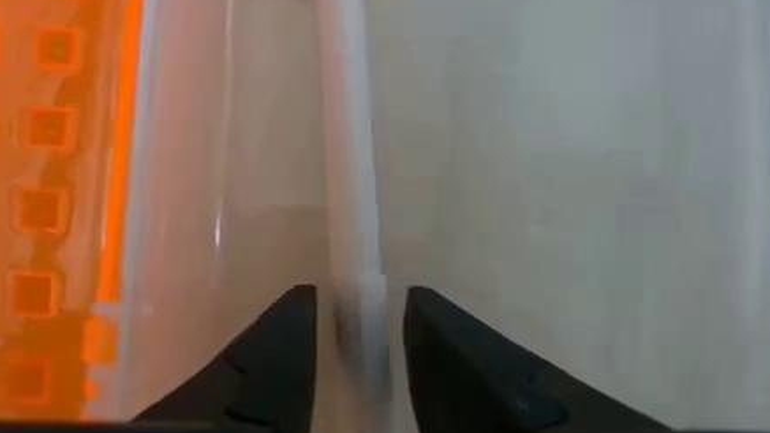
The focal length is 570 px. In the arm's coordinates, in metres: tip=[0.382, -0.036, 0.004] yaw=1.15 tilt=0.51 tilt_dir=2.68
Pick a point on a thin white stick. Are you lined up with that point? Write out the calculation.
Thin white stick: pixel (356, 326)
Going straight down, the gripper lands at: (359, 316)
Gap right in the image ≈ -0.001 m
Gap up in the image ≈ -0.003 m
Image right, in the arm's axes = (cos(yaw), sin(yaw)) = (cos(1.15), sin(1.15)) = (0.408, 0.913)
Image up, in the arm's axes = (-sin(yaw), cos(yaw)) = (-0.913, 0.408)
Move = gap right · image right + gap up · image up = -0.001 · (0.408, 0.913) + (-0.003) · (-0.913, 0.408) = (0.002, -0.002) m
Goal = tip + move = (0.382, -0.036) + (0.002, -0.002) = (0.384, -0.038) m
Length of the move = √(0.002² + (-0.002)²) = 0.003 m
Lined up (within 0.02 m)? 0.003 < 0.02, so yes
